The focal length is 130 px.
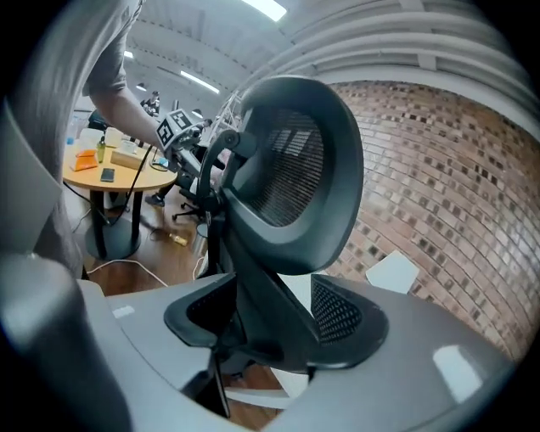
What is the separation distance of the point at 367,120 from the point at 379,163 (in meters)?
0.41

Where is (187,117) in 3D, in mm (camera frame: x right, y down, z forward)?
(-217, -256, 251)

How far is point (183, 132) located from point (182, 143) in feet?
0.10

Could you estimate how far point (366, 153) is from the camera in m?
0.69

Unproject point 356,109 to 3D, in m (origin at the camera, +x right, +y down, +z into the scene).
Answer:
(0.720, -0.892, 0.762)

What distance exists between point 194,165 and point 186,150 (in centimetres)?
4.9

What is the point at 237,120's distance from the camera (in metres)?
2.02

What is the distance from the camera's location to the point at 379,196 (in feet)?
1.98

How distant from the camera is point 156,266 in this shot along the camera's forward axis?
0.88m

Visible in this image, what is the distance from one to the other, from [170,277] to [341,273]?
132.4 cm

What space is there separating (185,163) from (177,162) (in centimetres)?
3.2

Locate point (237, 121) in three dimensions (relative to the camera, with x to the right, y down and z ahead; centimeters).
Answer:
(-61.4, -175.1, 203.3)

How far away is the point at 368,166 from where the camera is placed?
67.0 centimetres

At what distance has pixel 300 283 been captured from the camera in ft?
1.98

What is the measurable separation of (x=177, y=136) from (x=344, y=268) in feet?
3.09

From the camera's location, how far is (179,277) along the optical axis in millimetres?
939

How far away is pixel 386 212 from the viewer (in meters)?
0.56

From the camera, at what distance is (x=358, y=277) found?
23.75 inches
